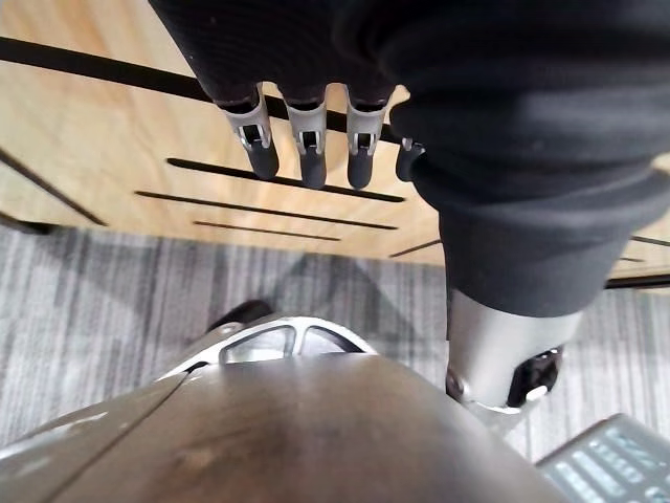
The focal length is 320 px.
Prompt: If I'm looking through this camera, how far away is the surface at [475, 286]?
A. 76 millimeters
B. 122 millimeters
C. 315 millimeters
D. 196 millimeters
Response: A.

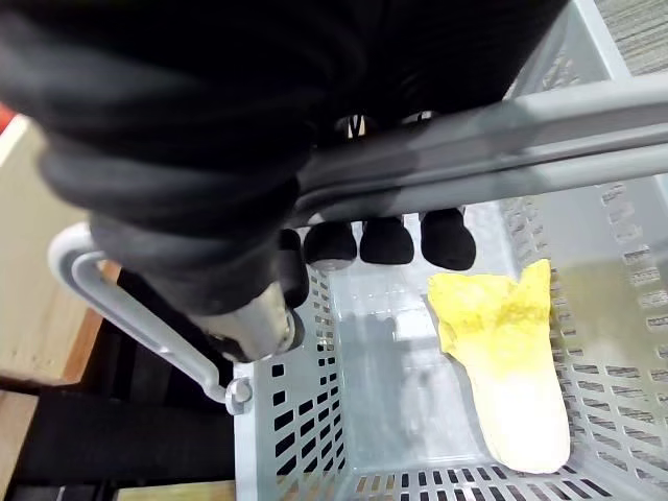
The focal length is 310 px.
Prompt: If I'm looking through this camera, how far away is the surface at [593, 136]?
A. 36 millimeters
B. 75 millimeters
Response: B.

